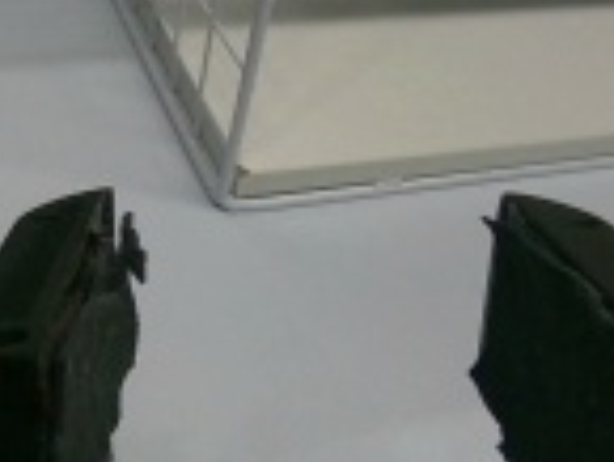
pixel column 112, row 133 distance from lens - 294 millimetres
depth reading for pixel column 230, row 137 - 264 millimetres
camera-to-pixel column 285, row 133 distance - 289 millimetres
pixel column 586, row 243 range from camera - 95 millimetres
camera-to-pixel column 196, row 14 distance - 325 millimetres
